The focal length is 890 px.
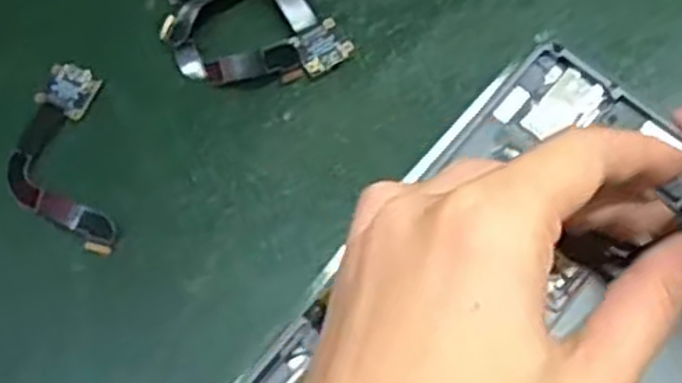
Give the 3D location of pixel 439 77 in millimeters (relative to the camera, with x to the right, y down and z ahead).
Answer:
(39, -44, 346)

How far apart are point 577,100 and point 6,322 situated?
21.6 cm

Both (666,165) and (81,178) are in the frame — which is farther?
(81,178)

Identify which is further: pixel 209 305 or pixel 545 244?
pixel 209 305

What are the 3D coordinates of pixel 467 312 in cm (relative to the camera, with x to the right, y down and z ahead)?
(2.8, 2.7, 19.7)

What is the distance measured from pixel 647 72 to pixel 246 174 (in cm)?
15.9

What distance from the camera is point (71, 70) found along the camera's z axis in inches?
13.78

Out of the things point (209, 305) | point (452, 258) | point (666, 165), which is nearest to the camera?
point (452, 258)

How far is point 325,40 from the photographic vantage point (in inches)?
13.68

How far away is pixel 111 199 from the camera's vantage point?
13.08 inches

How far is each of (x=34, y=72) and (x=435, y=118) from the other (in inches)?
6.12

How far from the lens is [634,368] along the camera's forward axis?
0.23 metres

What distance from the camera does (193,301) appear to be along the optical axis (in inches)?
12.51

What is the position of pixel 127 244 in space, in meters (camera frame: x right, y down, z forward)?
(-0.077, 0.019, 0.326)

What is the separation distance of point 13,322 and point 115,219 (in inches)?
1.98

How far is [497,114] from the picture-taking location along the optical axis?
0.31 meters

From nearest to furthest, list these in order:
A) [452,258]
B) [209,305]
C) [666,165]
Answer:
[452,258], [666,165], [209,305]

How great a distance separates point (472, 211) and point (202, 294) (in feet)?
0.48

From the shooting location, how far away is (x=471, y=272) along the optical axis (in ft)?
0.65

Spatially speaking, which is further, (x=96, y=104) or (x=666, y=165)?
(x=96, y=104)

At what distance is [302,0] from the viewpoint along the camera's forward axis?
350 mm

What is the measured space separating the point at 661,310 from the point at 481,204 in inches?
2.65

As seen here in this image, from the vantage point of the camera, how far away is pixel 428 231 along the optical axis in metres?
0.21
